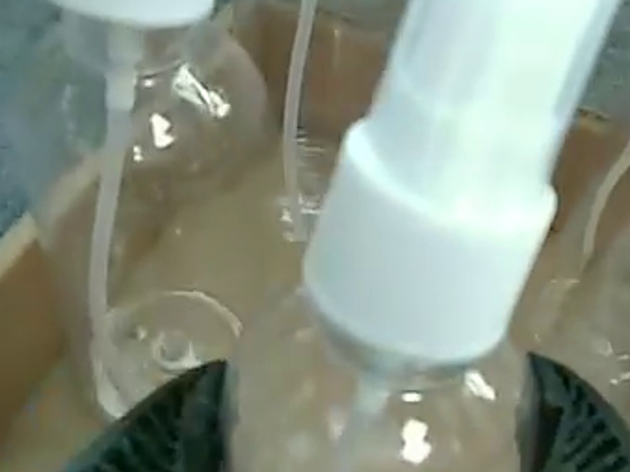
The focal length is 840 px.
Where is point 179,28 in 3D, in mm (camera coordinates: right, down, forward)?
(-18, -28, 115)

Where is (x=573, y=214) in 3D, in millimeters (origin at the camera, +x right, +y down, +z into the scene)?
(68, -6, 216)

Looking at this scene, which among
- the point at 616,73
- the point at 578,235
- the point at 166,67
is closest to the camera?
the point at 166,67

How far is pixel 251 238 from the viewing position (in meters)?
0.224

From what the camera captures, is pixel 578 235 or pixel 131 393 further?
pixel 578 235

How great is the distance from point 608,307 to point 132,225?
7.9cm

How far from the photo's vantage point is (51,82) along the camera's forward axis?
0.426 ft

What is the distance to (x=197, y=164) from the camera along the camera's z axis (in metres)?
0.131

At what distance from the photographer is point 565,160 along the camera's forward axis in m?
0.213

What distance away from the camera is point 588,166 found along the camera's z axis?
0.210m

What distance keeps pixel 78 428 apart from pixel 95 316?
4.1cm

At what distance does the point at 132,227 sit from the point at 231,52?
0.034 metres

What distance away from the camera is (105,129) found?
5.11 inches

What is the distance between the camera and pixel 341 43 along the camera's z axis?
18.1 cm

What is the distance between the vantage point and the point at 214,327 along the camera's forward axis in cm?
20.6

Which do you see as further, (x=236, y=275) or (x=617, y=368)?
(x=236, y=275)

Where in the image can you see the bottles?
(381, 407)
